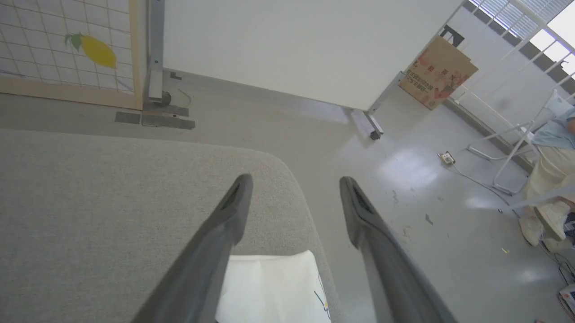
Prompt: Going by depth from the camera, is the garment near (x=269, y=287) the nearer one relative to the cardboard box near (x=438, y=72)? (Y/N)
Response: Y

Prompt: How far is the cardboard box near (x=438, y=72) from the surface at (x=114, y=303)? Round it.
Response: 2.55 m

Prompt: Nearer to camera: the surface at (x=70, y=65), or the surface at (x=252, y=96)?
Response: the surface at (x=70, y=65)

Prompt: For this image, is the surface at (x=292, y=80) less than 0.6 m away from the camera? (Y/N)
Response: N

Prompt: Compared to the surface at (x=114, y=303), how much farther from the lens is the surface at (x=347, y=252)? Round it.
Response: 0.59 m

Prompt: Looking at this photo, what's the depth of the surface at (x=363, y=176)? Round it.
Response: 1.09 m

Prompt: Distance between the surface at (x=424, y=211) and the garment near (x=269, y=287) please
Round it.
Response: 1.10 m

